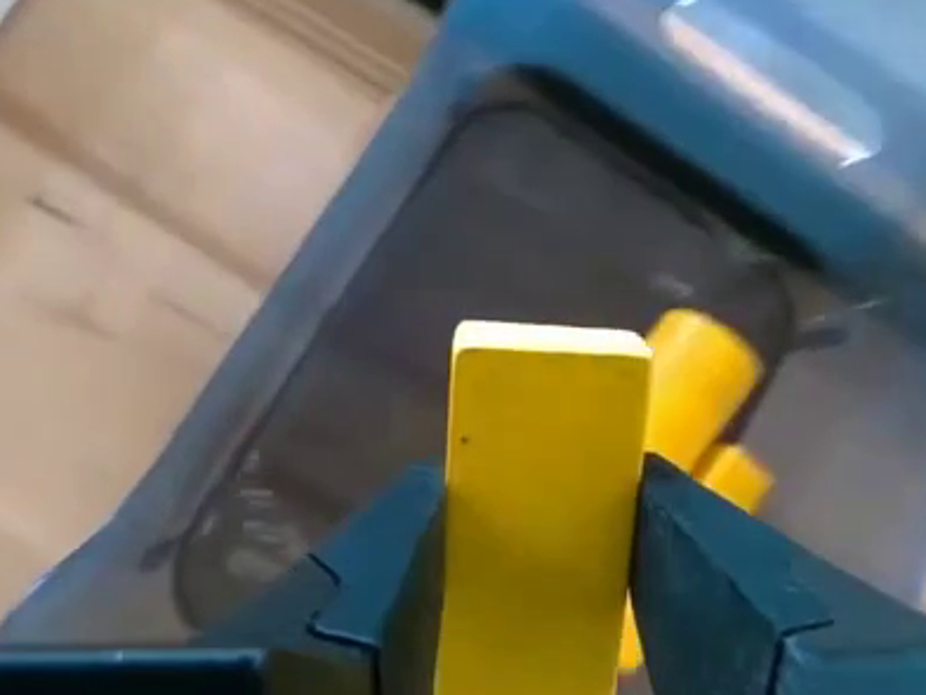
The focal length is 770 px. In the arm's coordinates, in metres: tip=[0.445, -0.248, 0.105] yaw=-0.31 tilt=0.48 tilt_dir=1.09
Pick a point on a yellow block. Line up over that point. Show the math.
Yellow block: pixel (550, 380)
Spot straight below the gripper: (535, 487)
Offset right in the picture ≈ -0.002 m
Offset up in the picture ≈ 0.014 m
Picture right, in the arm's axes = (cos(yaw), sin(yaw)) = (cos(-0.31), sin(-0.31)) = (0.952, -0.305)
Picture up, in the arm's axes = (-sin(yaw), cos(yaw)) = (0.305, 0.952)
Move = offset right * picture right + offset up * picture up = -0.002 * (0.952, -0.305) + 0.014 * (0.305, 0.952) = (0.002, 0.014) m
New position = tip + move = (0.445, -0.248) + (0.002, 0.014) = (0.447, -0.234) m
Distance to move = sqrt(0.002^2 + 0.014^2) = 0.014 m
Lined up before moving (within 0.02 m)? 0.014 < 0.02, so yes
